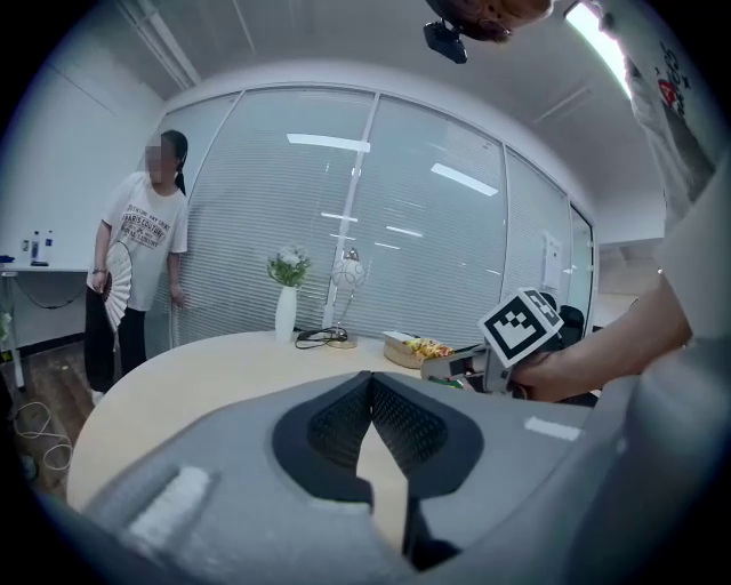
| range to point (462,395) (m) | 0.069 |
| point (345,409) depth (m) | 0.074 |
| measured depth of point (221,299) (m) | 0.818 |
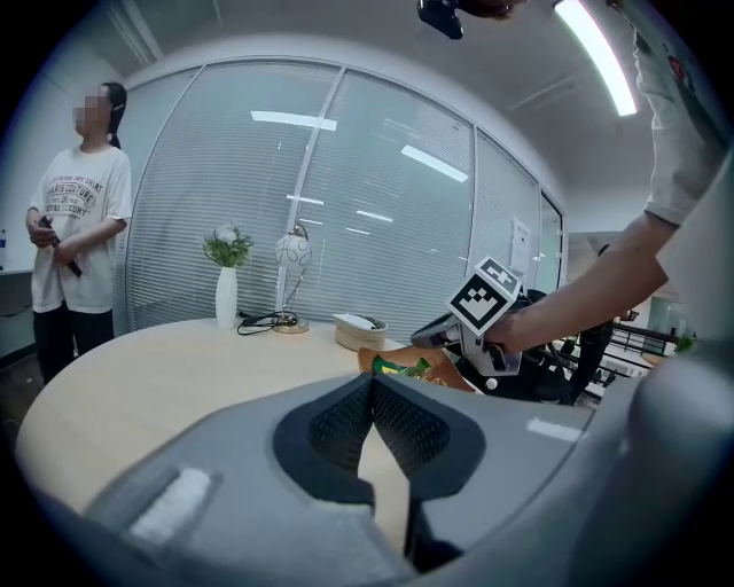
| range to point (445,242) (m) | 1.001 |
| point (251,268) depth (m) | 0.741 |
| measured depth of point (466,244) (m) | 1.048 |
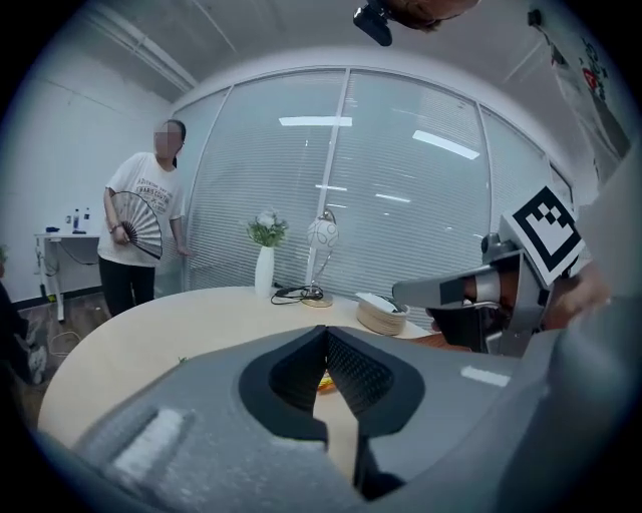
| range to point (407,253) (m) | 0.764 |
| point (209,174) depth (m) | 0.928 |
| measured depth of point (343,191) (m) | 0.798 |
